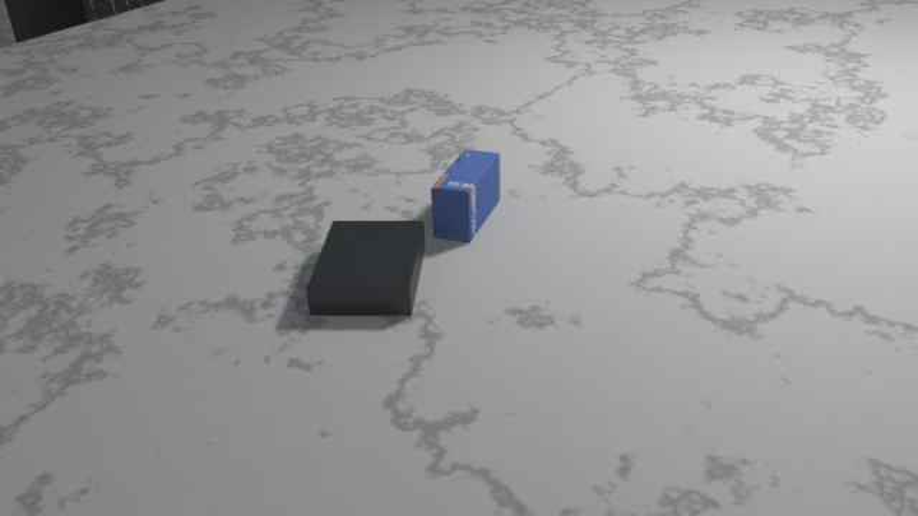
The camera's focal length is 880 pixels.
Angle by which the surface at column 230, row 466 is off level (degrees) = 0
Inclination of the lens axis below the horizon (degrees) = 30
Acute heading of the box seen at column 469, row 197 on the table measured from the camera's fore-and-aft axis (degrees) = 21
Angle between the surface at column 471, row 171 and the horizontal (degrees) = 1
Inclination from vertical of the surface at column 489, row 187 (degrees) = 0
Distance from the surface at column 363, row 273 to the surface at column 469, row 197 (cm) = 9
